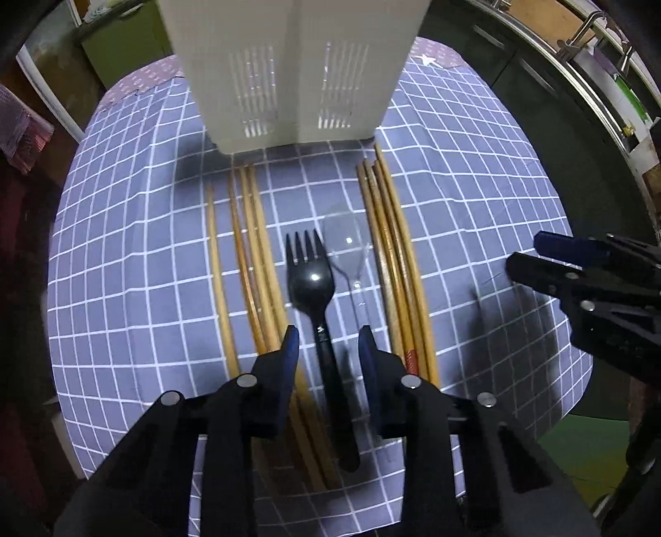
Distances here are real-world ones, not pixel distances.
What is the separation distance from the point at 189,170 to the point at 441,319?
0.27 metres

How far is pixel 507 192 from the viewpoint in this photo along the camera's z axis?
23.8 cm

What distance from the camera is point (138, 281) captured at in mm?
185

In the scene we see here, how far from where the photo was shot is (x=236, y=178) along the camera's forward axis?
20.9cm

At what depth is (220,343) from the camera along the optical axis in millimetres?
183

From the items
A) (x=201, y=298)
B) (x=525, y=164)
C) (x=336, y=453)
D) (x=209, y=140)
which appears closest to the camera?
(x=336, y=453)

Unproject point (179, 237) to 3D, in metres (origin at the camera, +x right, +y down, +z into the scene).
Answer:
(-0.130, -0.030, 0.196)

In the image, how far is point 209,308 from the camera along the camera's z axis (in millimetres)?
188

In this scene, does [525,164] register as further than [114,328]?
Yes

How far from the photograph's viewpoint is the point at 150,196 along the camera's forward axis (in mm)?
201

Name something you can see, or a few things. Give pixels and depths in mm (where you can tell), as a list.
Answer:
- clear plastic spoon (345, 243)
- blue checked tablecloth (123, 248): 189 mm
- sink (599, 61)
- black plastic fork (311, 285): 174 mm
- white slotted utensil holder (289, 70)

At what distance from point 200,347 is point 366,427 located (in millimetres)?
147

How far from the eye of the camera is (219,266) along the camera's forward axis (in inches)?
7.57

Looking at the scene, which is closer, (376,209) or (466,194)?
(376,209)

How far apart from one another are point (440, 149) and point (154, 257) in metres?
0.31

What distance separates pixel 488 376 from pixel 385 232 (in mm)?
170

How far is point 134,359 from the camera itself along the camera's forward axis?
0.17 metres

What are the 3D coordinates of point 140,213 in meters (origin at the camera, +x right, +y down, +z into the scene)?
(-0.185, -0.057, 0.197)
